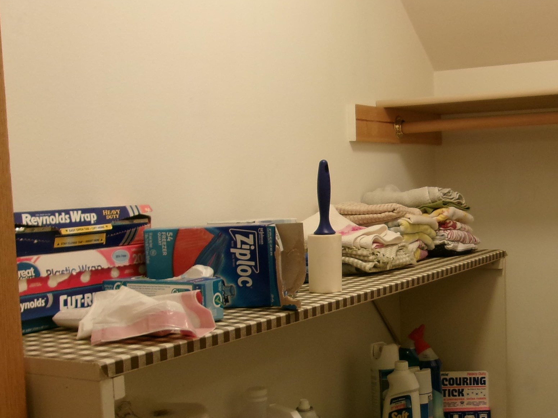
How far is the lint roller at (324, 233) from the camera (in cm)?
150.8
